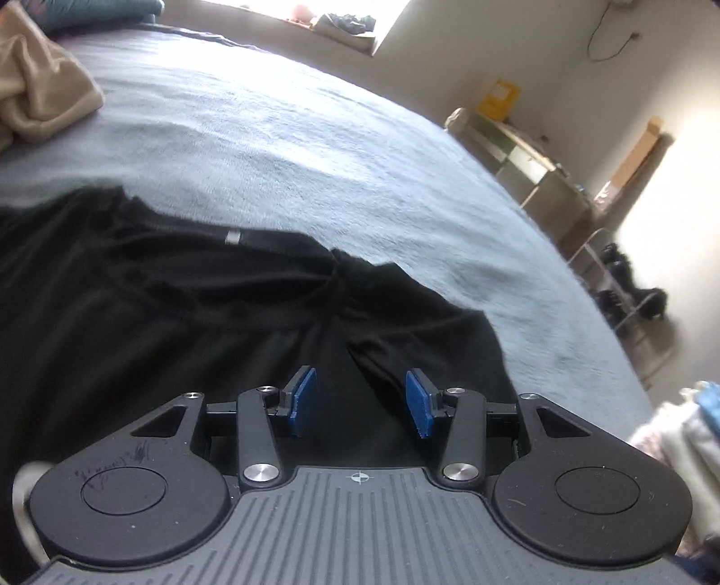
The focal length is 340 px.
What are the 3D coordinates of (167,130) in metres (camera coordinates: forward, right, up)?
(0.283, -0.205, 0.176)

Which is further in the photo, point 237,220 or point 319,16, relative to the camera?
point 319,16

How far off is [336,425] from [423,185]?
42.9 centimetres

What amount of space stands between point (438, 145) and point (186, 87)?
688mm

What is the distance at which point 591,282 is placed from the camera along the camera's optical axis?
1.355 metres

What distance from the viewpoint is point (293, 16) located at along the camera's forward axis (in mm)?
1475

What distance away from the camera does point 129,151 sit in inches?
9.20

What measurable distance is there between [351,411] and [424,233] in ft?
0.852

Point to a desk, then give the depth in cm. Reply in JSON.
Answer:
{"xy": [531, 158], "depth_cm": 140.1}

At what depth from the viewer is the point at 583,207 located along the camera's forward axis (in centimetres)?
144.3

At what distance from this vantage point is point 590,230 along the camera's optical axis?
141.5 centimetres

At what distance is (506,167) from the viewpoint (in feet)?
5.055

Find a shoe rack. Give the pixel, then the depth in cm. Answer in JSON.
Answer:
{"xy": [627, 301], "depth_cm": 113.6}

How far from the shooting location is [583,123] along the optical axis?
154.3 cm

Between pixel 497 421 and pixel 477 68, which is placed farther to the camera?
pixel 477 68

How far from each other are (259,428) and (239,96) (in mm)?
524

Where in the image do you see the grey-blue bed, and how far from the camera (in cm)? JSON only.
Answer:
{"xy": [315, 149], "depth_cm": 40.7}

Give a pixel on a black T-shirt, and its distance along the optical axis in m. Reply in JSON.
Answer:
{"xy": [189, 315], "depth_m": 0.162}

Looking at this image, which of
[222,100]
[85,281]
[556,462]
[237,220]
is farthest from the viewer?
[222,100]

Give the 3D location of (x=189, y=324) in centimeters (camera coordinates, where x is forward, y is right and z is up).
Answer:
(15.9, -8.9, -1.4)

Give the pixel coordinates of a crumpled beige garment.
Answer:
(41, 99)

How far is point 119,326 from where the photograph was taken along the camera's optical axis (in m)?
0.135
